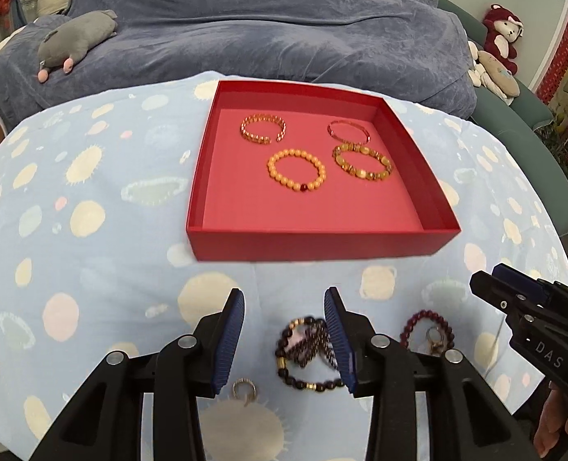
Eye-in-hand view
Is it point (433, 318) or the gold cuff @ (256, 137) that's closer to the camera? Format: JSON -> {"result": "point (433, 318)"}
How long would a straight line from the grey-blue covered sofa @ (283, 24) to the red box @ (324, 245) be in mm? No need to be exact. Format: JSON -> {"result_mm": 1083}
The red box @ (324, 245) and point (336, 204): which one is nearer to the camera? Format: JSON -> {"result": "red box @ (324, 245)"}
Am I right that the grey-blue covered sofa @ (283, 24) is closer to the camera than point (103, 165), or not? Format: JSON -> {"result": false}
Distance of point (143, 215) from the lens in mm? No need to be exact. Format: JSON -> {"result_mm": 217}
camera to point (246, 345) distance pls
(Unit: mm) No need to be exact. Format: JSON -> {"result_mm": 173}
Hey, which is nearer the camera, point (419, 418) or point (190, 127)? Format: JSON -> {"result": "point (419, 418)"}
